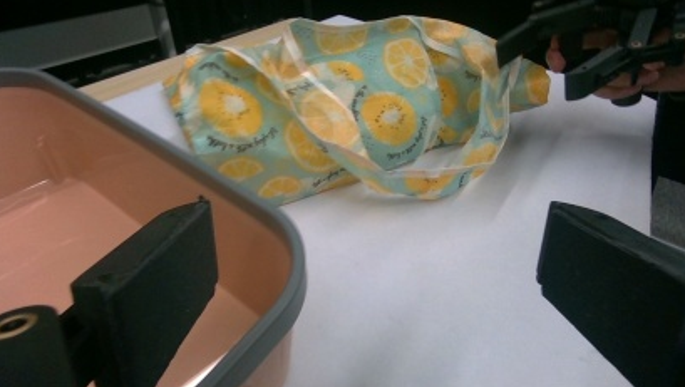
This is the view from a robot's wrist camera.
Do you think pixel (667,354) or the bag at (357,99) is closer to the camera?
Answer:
pixel (667,354)
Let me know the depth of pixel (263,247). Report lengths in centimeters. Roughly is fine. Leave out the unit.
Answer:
17
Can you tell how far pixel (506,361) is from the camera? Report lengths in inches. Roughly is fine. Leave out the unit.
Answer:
8
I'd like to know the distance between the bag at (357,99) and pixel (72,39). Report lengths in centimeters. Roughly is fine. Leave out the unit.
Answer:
164
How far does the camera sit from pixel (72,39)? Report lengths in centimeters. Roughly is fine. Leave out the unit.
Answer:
142
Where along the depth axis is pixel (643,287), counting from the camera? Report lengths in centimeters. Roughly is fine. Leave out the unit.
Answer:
6
